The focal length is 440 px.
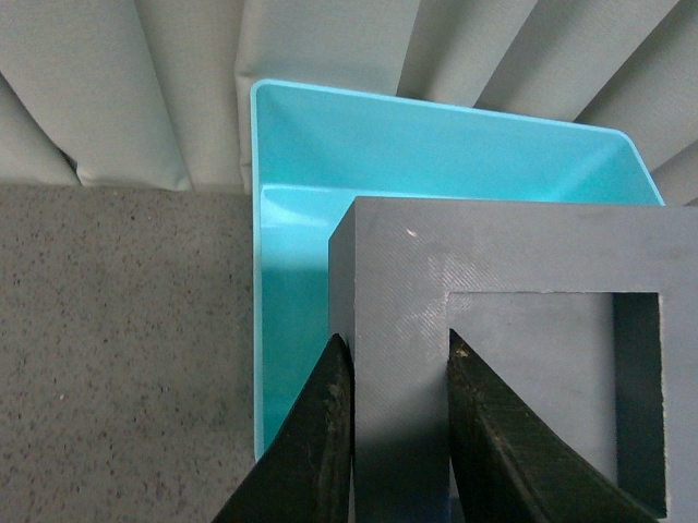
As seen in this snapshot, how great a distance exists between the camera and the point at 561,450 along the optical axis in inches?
2.52

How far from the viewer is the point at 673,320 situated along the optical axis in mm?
98

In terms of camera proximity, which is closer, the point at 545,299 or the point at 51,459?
the point at 545,299

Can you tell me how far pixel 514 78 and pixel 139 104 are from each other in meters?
0.265

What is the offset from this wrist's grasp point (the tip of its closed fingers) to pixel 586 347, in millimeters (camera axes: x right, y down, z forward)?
(49, 1, 6)

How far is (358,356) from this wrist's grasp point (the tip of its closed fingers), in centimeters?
1.8

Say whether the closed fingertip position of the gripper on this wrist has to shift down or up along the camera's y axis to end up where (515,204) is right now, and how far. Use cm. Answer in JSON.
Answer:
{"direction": "up", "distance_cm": 3.2}

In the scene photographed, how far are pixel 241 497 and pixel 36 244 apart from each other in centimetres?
31.7

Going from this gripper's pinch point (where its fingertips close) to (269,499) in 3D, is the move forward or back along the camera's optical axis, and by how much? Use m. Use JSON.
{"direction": "back", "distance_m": 0.044}

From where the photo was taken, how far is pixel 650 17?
290 millimetres

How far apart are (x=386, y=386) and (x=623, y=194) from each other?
0.371 metres

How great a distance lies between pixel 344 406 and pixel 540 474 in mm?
32

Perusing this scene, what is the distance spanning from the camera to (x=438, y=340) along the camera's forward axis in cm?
8.8

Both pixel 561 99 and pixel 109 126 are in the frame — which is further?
pixel 561 99

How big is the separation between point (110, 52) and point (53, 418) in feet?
0.685

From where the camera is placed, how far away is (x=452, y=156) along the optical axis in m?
0.358

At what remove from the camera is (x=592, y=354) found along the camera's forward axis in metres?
0.108

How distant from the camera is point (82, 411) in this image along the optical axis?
25.8 centimetres

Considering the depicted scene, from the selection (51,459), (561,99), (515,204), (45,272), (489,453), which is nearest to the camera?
(489,453)

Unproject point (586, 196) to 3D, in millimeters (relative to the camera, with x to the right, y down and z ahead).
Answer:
(220, -66, 400)

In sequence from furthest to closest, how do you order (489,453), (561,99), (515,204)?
1. (561,99)
2. (515,204)
3. (489,453)

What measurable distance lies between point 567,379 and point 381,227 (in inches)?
2.47

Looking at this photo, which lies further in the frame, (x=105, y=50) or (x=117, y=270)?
(x=117, y=270)

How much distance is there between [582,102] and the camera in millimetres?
363

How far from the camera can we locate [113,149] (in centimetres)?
28.3

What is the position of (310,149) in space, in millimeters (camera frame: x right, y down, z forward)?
(-29, -90, 330)

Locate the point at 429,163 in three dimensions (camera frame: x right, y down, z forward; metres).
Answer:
(0.067, -0.087, 0.362)
